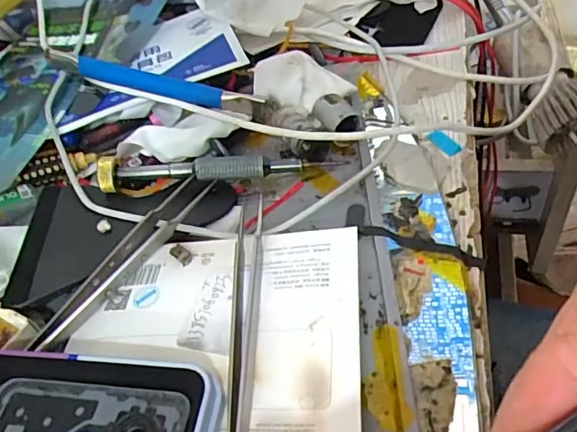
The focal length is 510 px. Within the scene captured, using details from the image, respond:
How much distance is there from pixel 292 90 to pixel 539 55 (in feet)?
0.582

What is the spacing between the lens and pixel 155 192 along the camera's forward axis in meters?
0.264

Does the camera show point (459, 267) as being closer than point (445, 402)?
No

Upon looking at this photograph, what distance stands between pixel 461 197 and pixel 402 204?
0.092 ft

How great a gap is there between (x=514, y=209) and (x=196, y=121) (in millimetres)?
342

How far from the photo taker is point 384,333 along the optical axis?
0.625 feet

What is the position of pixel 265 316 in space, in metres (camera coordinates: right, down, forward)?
(-0.009, 0.039, 0.199)

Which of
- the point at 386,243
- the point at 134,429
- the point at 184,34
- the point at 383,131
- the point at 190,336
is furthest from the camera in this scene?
the point at 184,34

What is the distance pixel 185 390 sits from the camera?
17.0cm

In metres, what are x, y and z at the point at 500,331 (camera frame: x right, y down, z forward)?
(0.186, 0.101, 0.447)

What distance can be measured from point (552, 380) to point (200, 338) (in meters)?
0.126

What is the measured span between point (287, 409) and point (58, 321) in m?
0.105

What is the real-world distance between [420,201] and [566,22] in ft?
2.725

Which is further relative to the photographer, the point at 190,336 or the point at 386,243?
the point at 386,243

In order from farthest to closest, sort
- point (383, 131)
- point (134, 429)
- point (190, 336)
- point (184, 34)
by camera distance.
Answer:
point (184, 34) → point (383, 131) → point (190, 336) → point (134, 429)

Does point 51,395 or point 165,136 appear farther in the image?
point 165,136

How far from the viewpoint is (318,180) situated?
0.843 ft

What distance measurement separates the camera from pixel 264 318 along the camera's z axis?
0.650 ft

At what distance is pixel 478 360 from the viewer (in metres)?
0.184

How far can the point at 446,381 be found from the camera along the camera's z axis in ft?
0.583

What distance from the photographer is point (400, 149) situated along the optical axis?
10.46 inches

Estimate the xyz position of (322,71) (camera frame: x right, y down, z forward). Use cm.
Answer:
(1.9, -8.3, 29.2)

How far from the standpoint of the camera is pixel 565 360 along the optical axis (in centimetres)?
11.6
